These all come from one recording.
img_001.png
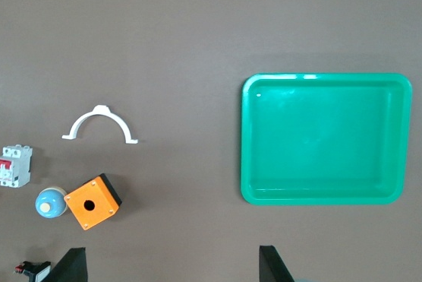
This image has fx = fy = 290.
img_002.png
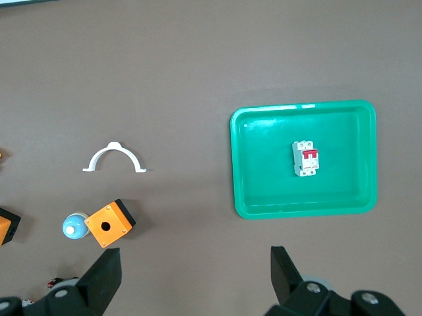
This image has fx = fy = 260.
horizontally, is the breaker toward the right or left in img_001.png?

left

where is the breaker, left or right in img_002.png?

right

